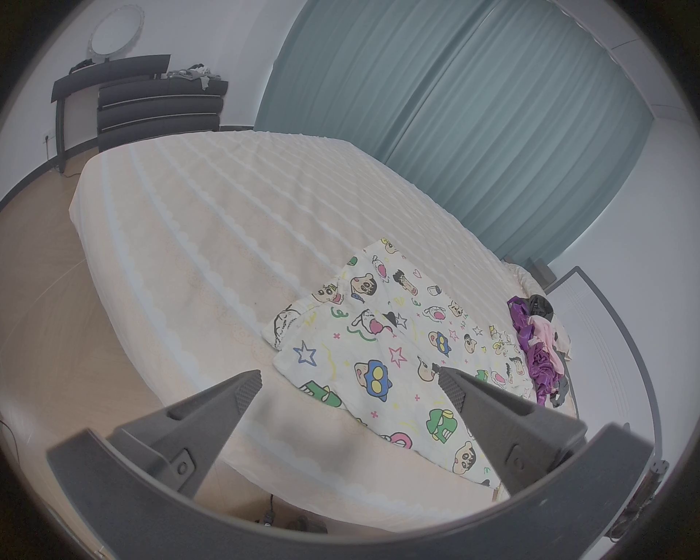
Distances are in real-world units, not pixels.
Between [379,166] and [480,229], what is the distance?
102.0cm

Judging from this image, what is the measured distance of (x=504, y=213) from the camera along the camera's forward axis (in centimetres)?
120.9

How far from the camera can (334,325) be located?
8.33 inches

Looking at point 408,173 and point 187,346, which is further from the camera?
point 408,173

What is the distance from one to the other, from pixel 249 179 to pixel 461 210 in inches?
61.45

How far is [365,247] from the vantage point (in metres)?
0.382

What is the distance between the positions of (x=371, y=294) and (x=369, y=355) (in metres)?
0.108

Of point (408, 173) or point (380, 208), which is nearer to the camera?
point (380, 208)

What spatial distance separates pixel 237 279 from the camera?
20.8 centimetres

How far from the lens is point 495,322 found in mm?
477

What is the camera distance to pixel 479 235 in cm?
139.8

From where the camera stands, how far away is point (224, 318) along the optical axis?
0.173m

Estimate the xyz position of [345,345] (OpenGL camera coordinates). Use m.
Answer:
(-0.004, -0.071, -0.201)

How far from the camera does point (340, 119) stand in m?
1.340

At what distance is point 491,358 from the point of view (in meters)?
0.344

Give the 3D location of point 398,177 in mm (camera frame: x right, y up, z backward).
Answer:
(316, 657, -1094)

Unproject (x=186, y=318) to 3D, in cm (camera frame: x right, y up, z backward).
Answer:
(-16.4, -3.8, -15.2)

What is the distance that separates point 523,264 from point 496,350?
1.672m

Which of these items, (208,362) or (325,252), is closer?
(208,362)

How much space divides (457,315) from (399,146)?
148.5 cm

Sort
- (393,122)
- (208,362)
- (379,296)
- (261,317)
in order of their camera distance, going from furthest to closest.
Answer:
(393,122) → (379,296) → (261,317) → (208,362)

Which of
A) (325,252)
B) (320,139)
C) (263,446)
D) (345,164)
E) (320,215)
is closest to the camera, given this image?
(263,446)

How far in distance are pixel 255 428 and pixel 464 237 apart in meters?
1.129
